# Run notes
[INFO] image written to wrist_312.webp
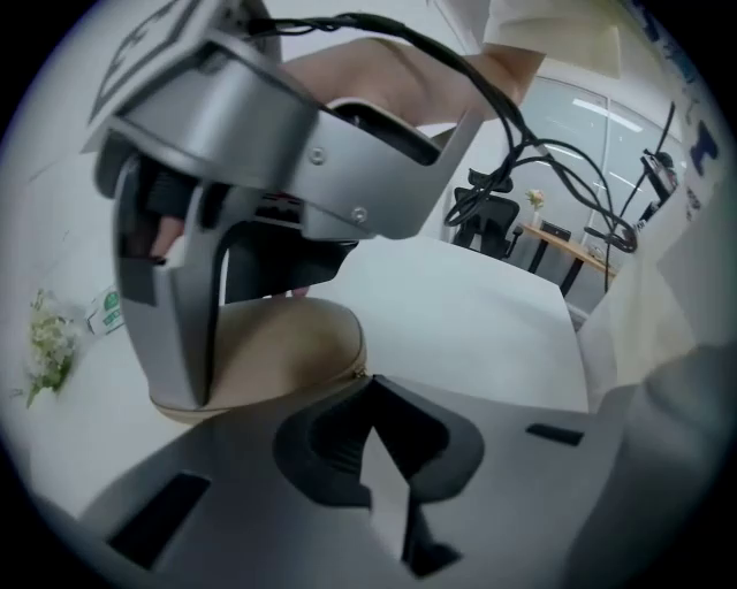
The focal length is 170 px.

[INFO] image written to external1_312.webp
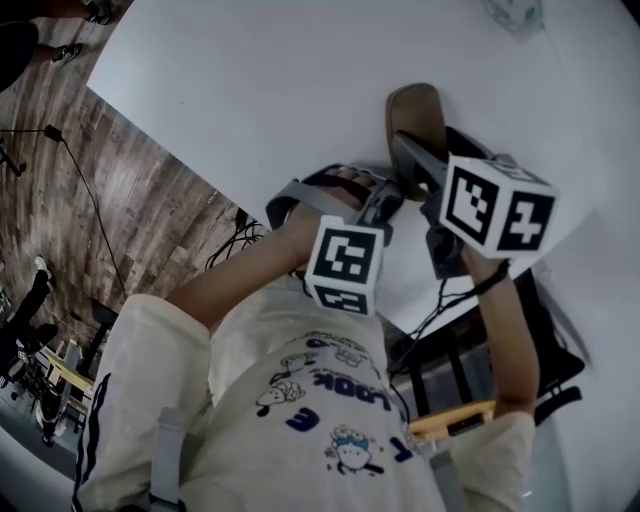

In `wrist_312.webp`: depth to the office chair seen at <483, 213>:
1226 millimetres.
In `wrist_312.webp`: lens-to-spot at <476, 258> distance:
319 millimetres.
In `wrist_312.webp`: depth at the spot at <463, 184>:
1261 millimetres.
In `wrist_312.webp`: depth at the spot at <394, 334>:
161 millimetres.
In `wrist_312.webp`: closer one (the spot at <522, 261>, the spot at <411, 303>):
The spot at <411, 303>.
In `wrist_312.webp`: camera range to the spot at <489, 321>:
173 millimetres.
